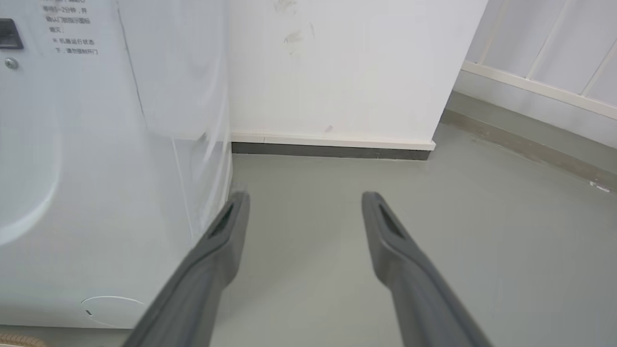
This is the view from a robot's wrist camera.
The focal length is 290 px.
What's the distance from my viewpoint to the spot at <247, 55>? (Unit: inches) 32.0 inches
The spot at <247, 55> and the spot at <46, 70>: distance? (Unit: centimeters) 65.7 centimeters
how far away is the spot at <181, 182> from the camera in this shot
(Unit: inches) 13.9 inches
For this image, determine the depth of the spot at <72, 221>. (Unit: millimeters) 300 millimeters
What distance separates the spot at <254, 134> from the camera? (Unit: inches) 37.3 inches
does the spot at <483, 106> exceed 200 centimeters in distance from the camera No
